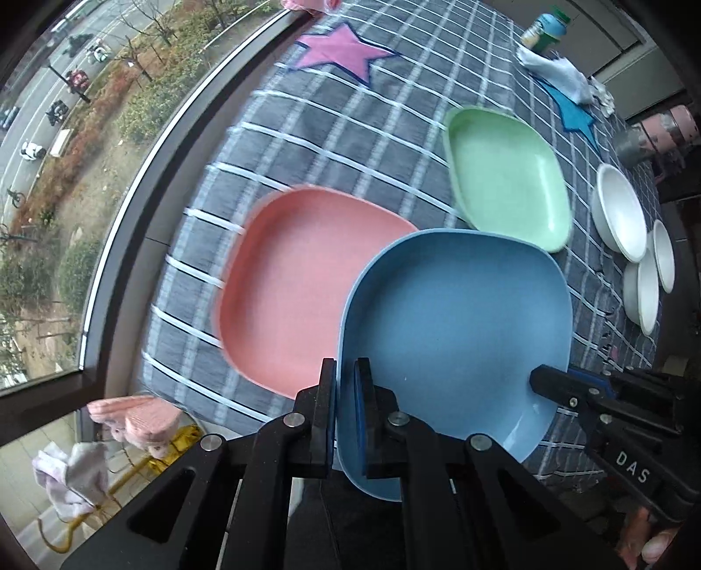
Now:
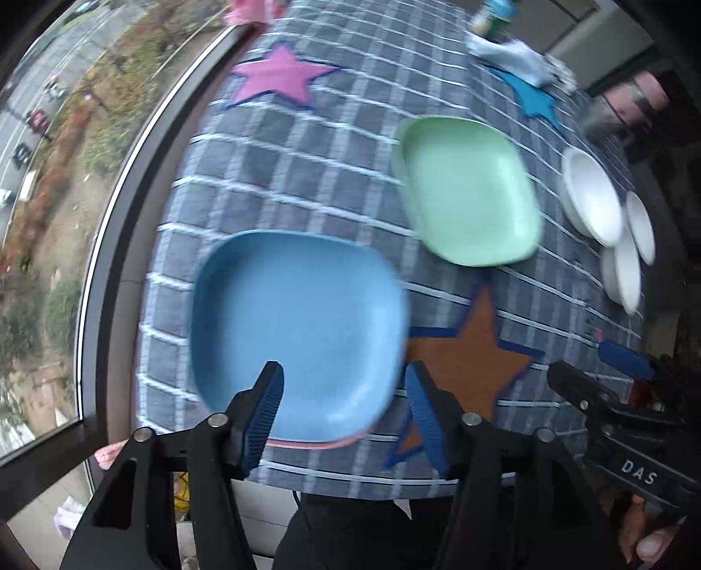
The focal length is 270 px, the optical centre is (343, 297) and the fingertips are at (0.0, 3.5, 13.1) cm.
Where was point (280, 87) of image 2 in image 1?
[340, 61]
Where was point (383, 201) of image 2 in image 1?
[428, 176]
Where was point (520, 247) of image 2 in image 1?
[552, 241]
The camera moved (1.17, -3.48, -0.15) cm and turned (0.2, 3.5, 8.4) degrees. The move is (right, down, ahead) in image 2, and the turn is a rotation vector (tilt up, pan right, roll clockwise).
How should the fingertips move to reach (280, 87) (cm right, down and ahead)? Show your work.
In image 1: (340, 61)
Lens distortion: too large to triangulate
Depth ≈ 20.5 cm
Right of the camera ≈ -6.4 cm
Down from the camera ≈ -21.2 cm
Offset = (right, down, depth) - fingertips = (-6.4, -21.2, 20.5) - (0.0, 3.5, 13.1) = (-6.4, -24.7, 7.4) cm
Would closing now pinch that exact spot? no
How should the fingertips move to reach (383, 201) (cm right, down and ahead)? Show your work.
In image 1: (428, 176)
Lens distortion: too large to triangulate
Depth ≈ 22.4 cm
Right of the camera ≈ 3.5 cm
Down from the camera ≈ -8.5 cm
Offset = (right, down, depth) - fingertips = (3.5, -8.5, 22.4) - (0.0, 3.5, 13.1) = (3.5, -12.0, 9.3) cm
Would closing now pinch that exact spot? no
